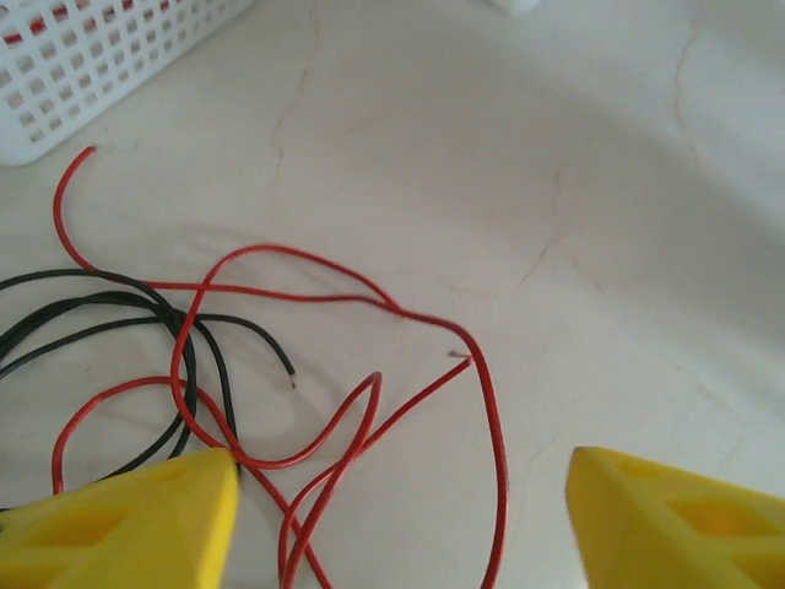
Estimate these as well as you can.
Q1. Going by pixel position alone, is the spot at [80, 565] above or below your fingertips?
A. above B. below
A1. B.

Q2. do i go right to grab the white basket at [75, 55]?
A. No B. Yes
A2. A.

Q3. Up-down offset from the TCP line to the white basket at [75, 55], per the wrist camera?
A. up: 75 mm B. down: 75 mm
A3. A.

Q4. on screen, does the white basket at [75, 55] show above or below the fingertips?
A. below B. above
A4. B.

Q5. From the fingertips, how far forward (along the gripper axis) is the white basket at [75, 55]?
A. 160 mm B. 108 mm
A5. A.

